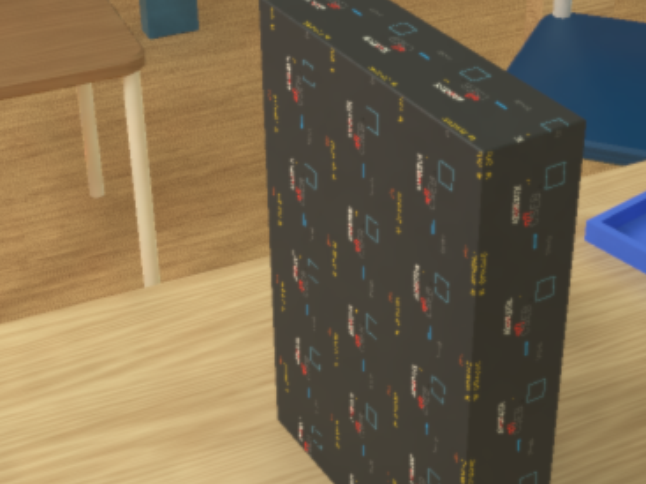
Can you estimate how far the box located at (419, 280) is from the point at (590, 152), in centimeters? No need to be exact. 122 cm
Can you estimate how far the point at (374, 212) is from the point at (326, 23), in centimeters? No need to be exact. 10 cm
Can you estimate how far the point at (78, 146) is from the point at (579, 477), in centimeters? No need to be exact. 209 cm
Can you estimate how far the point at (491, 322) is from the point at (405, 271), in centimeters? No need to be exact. 6 cm
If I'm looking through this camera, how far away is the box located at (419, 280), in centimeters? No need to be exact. The box located at (419, 280) sits about 70 cm away.
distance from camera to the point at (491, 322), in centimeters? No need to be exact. I'd say 67 cm.
